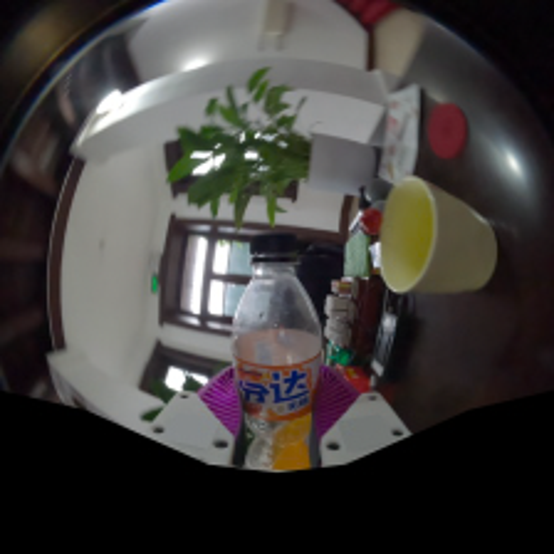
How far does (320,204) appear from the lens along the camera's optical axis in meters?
3.550

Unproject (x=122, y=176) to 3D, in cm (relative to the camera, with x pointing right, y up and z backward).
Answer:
(-242.8, 154.1, -241.1)

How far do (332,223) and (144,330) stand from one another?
13.583 ft

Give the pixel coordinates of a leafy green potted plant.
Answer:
(241, 149)

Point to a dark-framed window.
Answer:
(208,268)

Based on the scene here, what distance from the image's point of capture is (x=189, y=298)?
4.129 m

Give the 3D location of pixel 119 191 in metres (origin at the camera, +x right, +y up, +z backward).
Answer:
(-2.448, 1.300, -2.456)

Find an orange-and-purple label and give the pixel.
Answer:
(280, 367)

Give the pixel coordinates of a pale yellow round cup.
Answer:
[434,238]

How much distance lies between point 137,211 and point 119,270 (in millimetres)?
1091

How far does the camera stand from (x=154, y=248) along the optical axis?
151.35 inches

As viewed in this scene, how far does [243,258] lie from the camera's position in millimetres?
4074

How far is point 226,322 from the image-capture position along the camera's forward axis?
397.3cm

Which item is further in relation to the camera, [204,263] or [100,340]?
[204,263]

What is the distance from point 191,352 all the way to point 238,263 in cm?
199.1

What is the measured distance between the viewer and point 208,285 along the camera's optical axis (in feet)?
13.464

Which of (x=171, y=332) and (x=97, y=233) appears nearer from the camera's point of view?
(x=97, y=233)

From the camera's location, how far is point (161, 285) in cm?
366.9

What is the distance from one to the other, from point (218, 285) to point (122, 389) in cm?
301.0

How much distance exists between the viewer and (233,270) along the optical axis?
408.5cm
